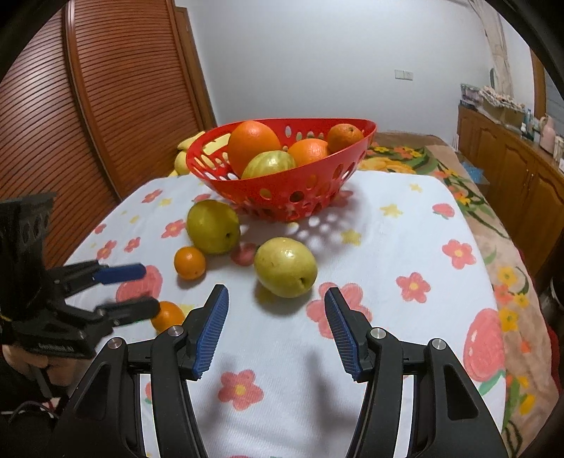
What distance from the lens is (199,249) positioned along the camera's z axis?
223 millimetres

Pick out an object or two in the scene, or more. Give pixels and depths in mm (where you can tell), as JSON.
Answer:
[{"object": "large green fruit", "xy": [212, 227], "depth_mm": 207}, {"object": "white flowered cloth", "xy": [405, 246], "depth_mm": 202}, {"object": "red basket", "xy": [327, 175], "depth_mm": 184}, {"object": "smaller green fruit", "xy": [284, 266], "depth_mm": 160}, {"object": "wooden slatted door", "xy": [88, 105]}]

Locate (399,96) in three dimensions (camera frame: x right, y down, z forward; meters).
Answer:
(1.099, -1.230, 1.430)

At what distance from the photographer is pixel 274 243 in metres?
0.17

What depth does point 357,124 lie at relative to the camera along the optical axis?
10.19 inches

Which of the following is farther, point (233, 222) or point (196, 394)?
point (233, 222)

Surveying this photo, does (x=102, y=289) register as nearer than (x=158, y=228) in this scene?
Yes

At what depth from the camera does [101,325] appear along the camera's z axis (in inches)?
4.04

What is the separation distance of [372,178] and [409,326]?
0.788 ft

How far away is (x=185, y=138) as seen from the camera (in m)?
1.08

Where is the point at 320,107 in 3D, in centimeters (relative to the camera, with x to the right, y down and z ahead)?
(40.8, -118.0, 176.5)

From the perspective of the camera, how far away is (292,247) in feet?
0.56

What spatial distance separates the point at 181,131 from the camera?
1.05m

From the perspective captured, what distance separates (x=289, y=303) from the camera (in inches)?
7.20

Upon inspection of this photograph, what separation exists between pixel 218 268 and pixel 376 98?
6.722ft

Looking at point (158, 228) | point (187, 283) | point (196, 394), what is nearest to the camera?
point (196, 394)

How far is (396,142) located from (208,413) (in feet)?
4.58

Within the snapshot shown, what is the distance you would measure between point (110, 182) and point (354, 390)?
102.4 cm
